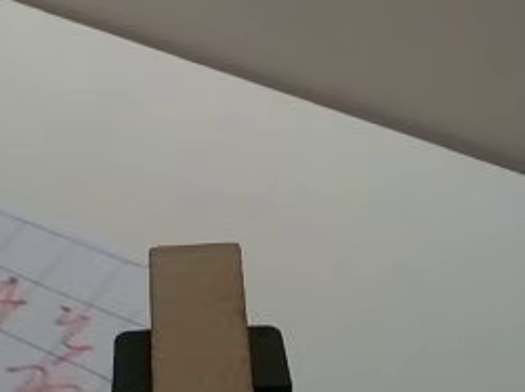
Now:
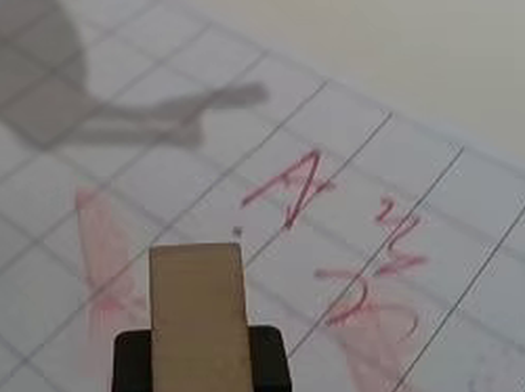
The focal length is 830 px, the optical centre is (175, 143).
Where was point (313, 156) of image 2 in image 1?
[12, 281]
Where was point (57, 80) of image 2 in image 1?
out of view
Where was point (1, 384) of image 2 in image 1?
out of view
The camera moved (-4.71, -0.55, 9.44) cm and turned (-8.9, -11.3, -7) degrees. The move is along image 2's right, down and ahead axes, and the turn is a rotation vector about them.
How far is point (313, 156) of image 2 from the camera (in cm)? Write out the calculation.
In image 1: (12, 281)
Lens distortion: small
With the camera's turn undone = (12, 281) rotated by (8.9, 11.3, 7) degrees = (171, 139)
Parallax in x = 171 - 313 = -142 px
Pixels from centre = 171 - 175 = -4 px
Depth = (focal length × move right - pixels from centre × move ahead) / parallax = (830 × (-4.71) - (-4) × 9.44) / (-142) = (-3909.3 - (-37.76)) / (-142) = -3871.54 / (-142) = 27.3 cm
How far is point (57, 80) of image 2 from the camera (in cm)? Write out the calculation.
In image 1: out of view, so can't triangulate
Estimated depth ≈ 29.3 cm
